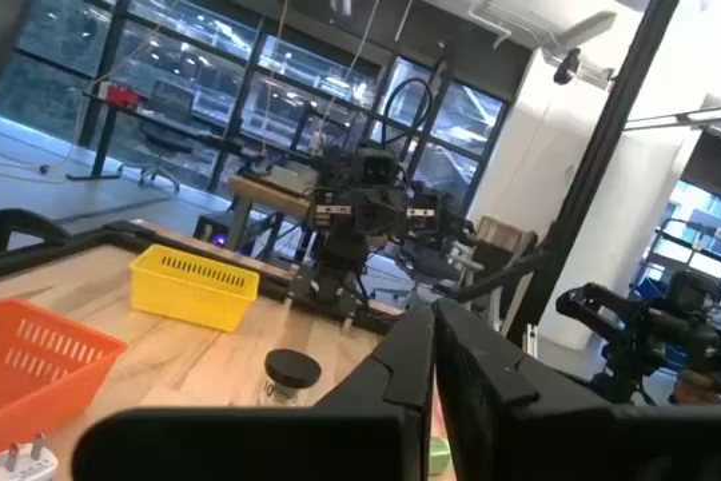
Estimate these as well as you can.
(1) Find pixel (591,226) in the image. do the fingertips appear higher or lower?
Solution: Lower
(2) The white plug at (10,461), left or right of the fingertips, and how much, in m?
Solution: 0.232 m to the left
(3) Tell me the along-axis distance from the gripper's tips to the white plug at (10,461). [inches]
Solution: Approximately 3.6 in
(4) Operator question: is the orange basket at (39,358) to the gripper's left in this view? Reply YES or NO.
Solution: YES
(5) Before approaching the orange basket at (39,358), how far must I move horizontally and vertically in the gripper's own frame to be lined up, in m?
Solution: 0.308 m to the left, 0.155 m down
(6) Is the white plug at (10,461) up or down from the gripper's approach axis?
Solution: Down
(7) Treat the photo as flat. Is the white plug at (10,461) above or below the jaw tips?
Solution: Below
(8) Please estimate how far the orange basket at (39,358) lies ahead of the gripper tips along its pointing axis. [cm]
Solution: Approximately 20.5 cm
